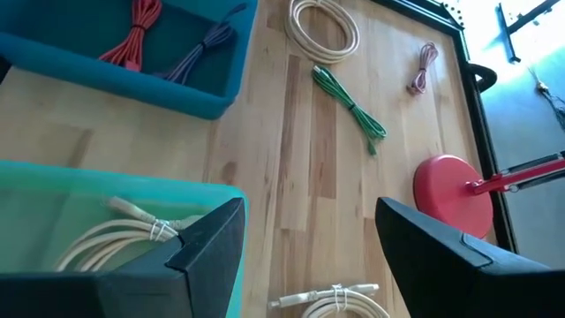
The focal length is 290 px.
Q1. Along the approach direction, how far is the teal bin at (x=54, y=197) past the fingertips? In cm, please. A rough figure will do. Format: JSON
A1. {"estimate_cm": 15}

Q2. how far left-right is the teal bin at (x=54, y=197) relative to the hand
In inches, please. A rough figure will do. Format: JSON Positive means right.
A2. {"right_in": -10}

